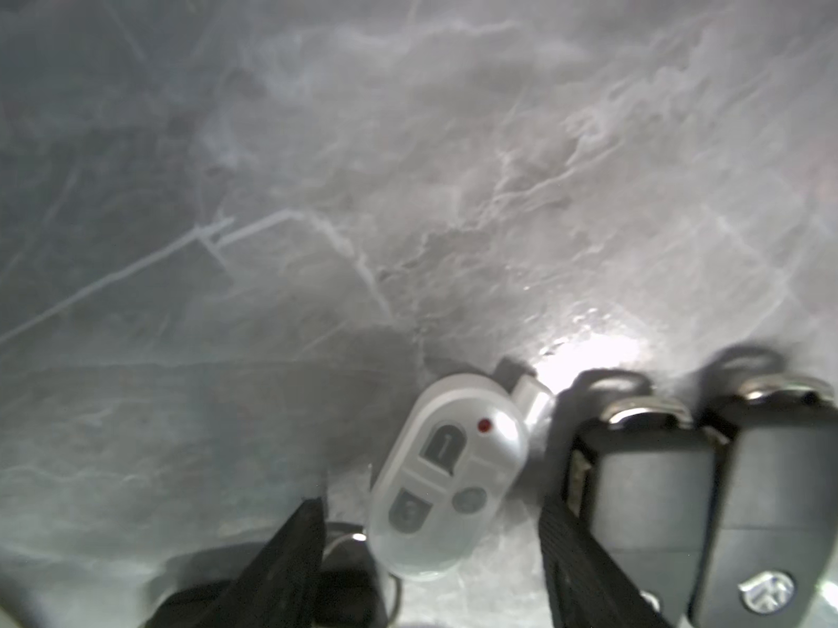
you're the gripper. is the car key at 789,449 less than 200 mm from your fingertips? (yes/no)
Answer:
yes
